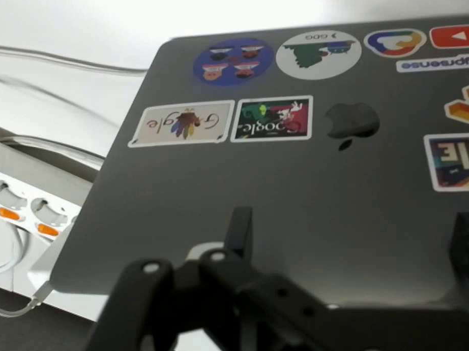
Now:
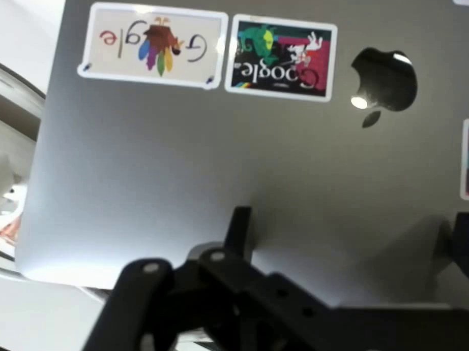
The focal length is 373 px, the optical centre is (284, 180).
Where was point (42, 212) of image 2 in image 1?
hidden
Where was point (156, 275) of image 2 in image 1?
on the gripper
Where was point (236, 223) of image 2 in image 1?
on the gripper
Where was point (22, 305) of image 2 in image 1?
hidden
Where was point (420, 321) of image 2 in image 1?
on the gripper
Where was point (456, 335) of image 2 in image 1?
on the gripper
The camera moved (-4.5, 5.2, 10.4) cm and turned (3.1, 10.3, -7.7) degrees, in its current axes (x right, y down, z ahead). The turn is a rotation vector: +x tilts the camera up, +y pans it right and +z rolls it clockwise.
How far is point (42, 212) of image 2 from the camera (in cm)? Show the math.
Same point in image 1: hidden, so can't triangulate
Depth by eye ≈ 16.6 cm
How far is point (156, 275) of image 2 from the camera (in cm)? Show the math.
Same point in image 1: it moves with the camera, so can't triangulate
Depth by eye ≈ 10.3 cm
